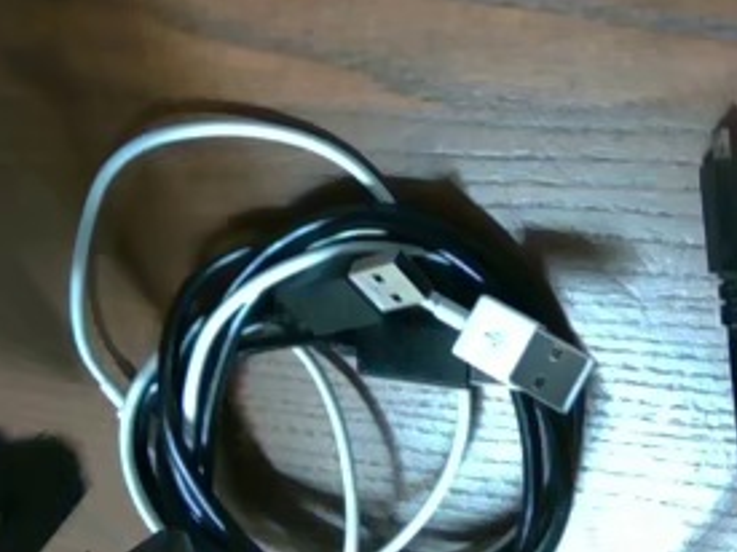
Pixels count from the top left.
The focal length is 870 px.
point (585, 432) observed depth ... 19.1 centimetres
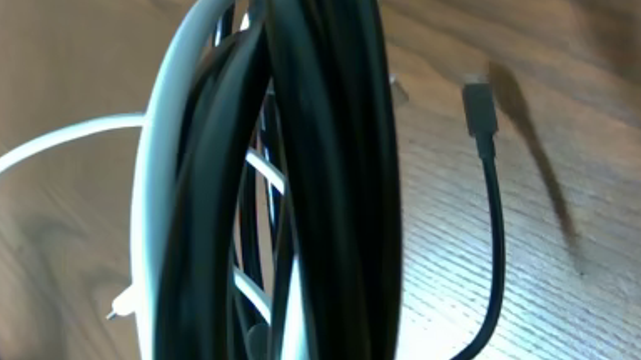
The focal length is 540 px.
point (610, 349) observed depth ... 20.5 centimetres
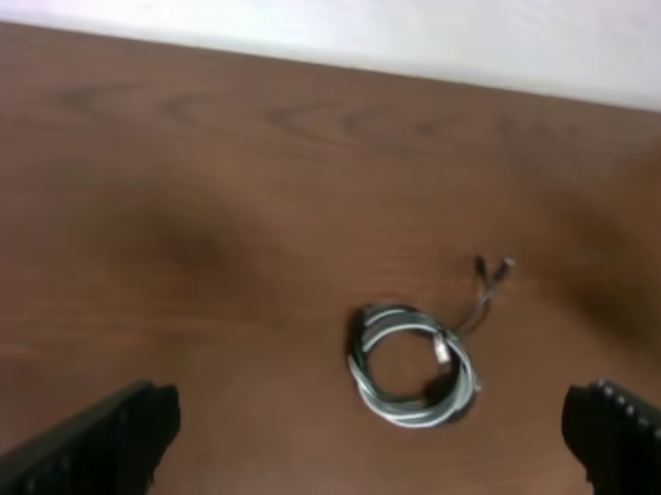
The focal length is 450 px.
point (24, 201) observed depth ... 39.9 centimetres
